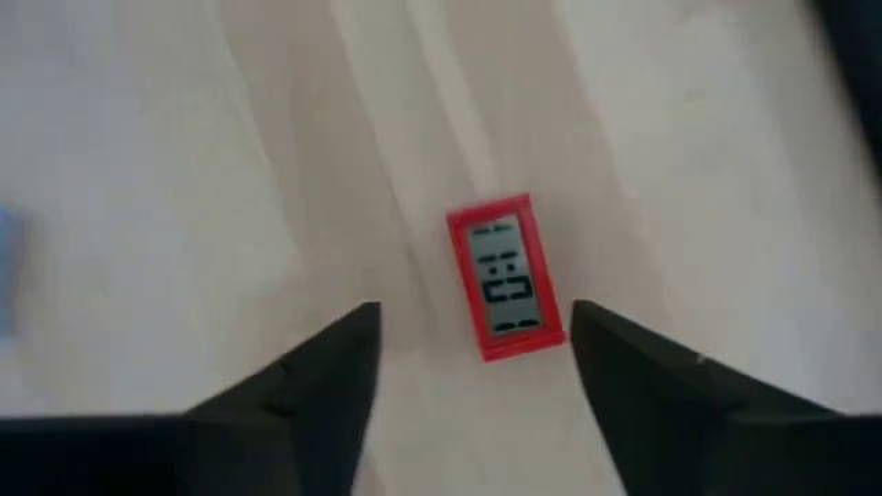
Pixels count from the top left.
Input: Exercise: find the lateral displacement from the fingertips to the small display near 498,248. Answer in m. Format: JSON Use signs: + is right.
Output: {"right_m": 0.013}
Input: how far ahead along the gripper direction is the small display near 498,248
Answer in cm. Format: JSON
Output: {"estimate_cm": 7.6}
